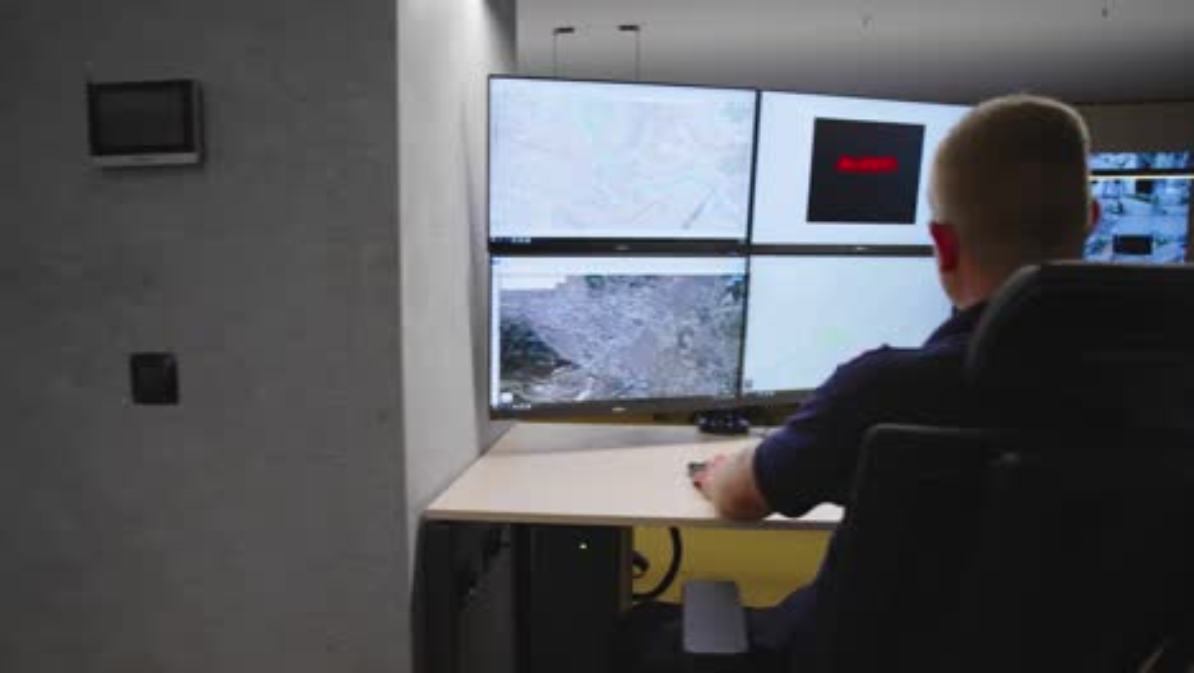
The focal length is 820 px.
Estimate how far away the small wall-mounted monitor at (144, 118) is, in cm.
148.6
